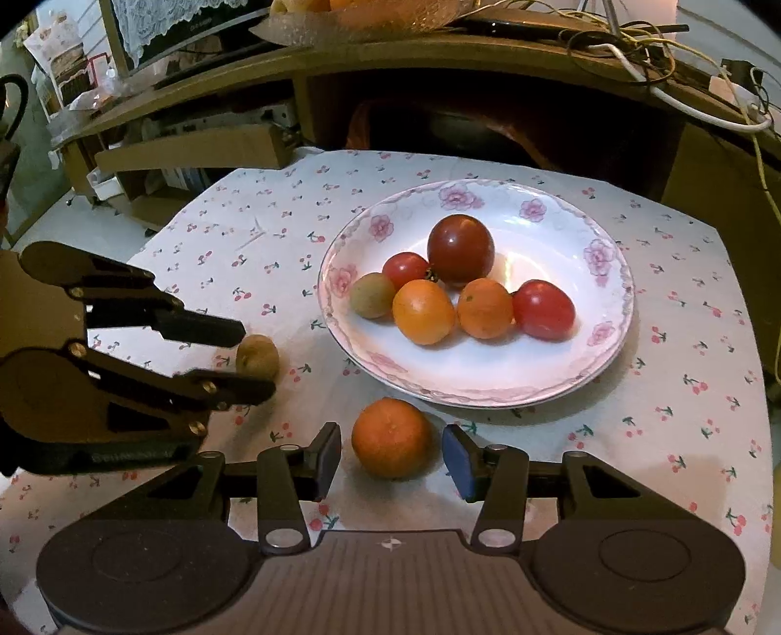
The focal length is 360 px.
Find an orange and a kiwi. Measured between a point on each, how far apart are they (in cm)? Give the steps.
Orange: pixel (391, 437), depth ≈ 14.3 cm
Kiwi: pixel (372, 295), depth ≈ 19.2 cm
Offset across the image ≈ 6.4 cm
Depth offset = 19.2 - 14.3 = 4.9 cm
Distance = √(offset across the image² + depth offset²) = √(6.4² + 4.9²) = 8.1 cm
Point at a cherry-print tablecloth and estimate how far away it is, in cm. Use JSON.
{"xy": [684, 391], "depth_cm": 16.1}
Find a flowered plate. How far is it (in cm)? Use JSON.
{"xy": [609, 254], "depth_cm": 18.9}
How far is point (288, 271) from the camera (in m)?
0.26
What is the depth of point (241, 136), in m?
0.36
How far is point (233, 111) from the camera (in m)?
0.39
